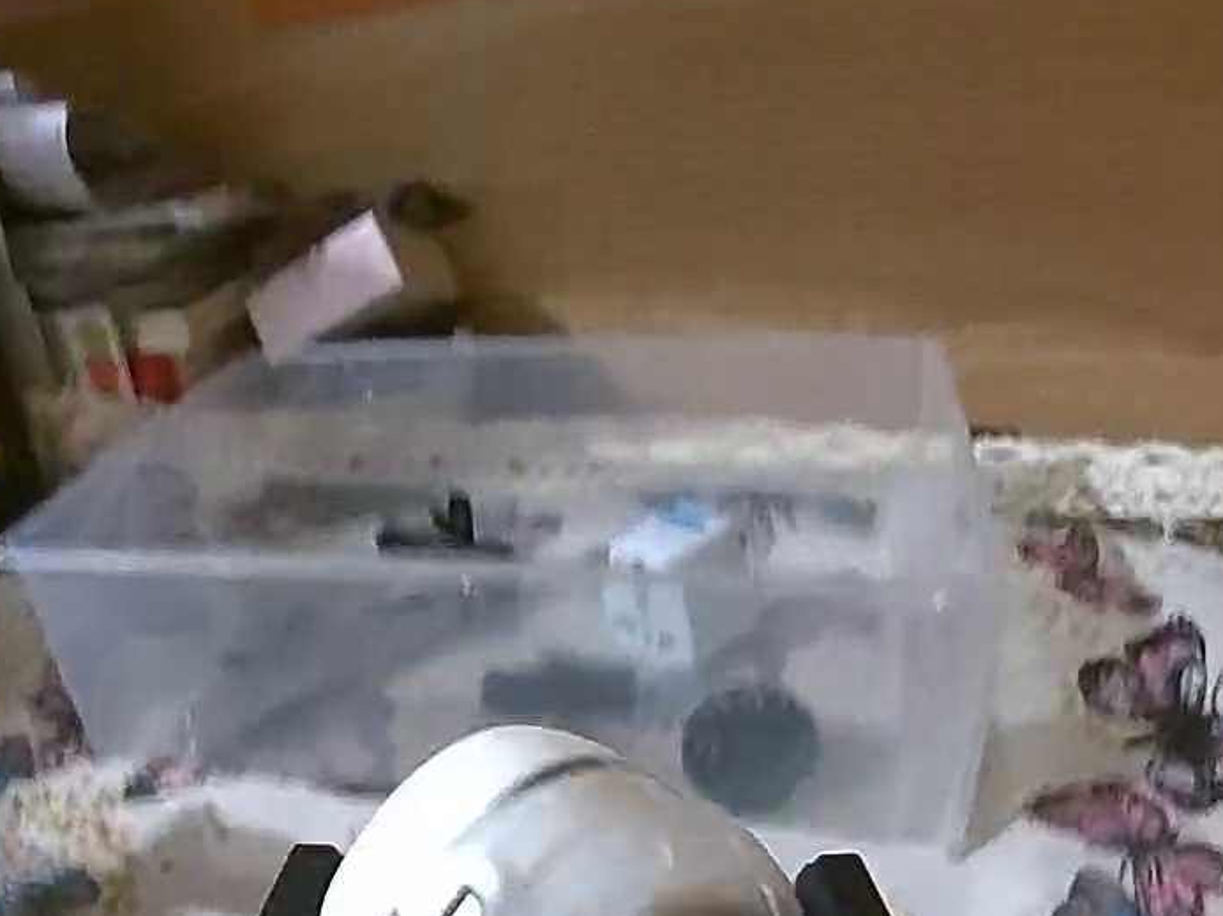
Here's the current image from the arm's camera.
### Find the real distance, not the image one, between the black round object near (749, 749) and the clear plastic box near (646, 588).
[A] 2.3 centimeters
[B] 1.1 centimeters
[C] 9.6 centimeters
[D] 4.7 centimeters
D

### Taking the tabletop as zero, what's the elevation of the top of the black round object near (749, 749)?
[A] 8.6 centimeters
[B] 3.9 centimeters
B

